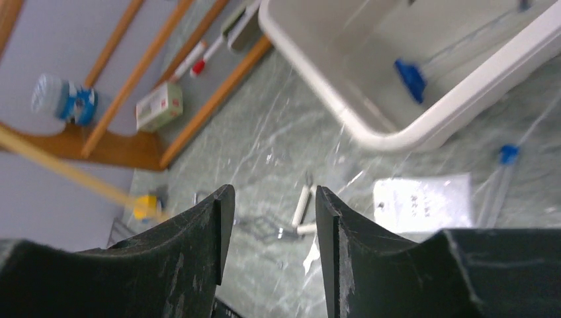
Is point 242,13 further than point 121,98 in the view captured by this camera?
Yes

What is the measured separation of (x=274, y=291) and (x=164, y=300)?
35.8 centimetres

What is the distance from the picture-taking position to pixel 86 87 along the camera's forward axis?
494mm

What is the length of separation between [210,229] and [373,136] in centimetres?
12.9

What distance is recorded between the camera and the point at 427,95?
31.4 centimetres

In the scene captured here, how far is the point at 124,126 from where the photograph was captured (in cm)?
57.3

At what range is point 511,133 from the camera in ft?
0.876

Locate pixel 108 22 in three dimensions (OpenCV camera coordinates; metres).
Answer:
(-0.374, -0.284, 0.599)

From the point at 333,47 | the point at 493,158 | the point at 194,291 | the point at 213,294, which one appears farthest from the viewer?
the point at 333,47

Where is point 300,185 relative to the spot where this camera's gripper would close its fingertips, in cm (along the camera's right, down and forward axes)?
(2.5, 2.0, 24.7)

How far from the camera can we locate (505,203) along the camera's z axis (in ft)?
0.856

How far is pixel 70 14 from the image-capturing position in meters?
0.548

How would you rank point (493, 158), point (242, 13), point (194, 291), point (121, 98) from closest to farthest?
point (194, 291)
point (493, 158)
point (121, 98)
point (242, 13)

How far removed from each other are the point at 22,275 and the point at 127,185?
2.427 feet

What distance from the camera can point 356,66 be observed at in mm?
373

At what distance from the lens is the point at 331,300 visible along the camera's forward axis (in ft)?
0.318

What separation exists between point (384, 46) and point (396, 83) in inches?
2.15

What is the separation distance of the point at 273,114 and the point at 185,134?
0.191m

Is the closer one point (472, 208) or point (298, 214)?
point (472, 208)

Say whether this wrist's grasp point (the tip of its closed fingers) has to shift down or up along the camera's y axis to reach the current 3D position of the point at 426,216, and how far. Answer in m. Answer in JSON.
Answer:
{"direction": "down", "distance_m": 0.043}

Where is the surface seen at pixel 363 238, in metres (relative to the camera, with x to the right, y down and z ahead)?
(0.021, 0.022, 0.077)

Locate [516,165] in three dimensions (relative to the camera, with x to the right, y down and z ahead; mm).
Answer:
(212, 8, 261)

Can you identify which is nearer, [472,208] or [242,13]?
[472,208]

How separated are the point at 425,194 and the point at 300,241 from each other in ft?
0.547

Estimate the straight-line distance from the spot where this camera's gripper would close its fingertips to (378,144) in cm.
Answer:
8.4

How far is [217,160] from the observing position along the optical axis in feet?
1.653

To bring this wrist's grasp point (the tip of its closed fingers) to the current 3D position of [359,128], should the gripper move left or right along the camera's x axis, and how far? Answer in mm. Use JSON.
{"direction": "right", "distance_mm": 57}
